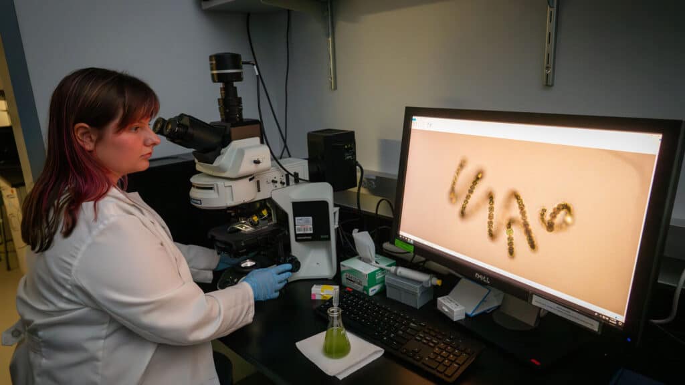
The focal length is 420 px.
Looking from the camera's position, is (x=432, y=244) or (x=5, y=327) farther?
(x=5, y=327)

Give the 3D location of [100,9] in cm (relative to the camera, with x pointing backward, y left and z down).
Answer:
(-153, 89, -67)

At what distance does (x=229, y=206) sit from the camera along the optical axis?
4.03 feet

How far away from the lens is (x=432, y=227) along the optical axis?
1069mm

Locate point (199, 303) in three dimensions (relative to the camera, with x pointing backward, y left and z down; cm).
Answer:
(-91, 32, 24)

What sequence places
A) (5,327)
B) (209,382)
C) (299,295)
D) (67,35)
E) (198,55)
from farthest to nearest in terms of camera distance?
(5,327)
(198,55)
(67,35)
(299,295)
(209,382)

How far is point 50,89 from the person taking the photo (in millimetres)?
1478

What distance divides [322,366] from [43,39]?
57.0 inches

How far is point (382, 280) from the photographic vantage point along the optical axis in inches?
47.7

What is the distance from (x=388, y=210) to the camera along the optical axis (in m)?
1.55

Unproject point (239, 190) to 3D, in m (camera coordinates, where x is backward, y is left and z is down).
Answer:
(-1.19, 0.29, -0.01)

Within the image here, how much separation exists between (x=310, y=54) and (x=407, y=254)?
3.13 ft

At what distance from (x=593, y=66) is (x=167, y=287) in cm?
114

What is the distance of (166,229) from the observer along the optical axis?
1056mm

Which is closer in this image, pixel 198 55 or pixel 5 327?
pixel 198 55

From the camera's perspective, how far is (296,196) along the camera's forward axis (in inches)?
50.8

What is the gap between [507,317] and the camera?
1002mm

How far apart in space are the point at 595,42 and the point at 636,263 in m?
0.61

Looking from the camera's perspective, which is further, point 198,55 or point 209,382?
point 198,55

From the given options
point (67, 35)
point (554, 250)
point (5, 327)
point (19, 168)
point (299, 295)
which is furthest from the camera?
point (19, 168)

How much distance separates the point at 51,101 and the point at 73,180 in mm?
173

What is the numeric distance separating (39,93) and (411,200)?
1345 millimetres

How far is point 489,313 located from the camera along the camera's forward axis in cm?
104
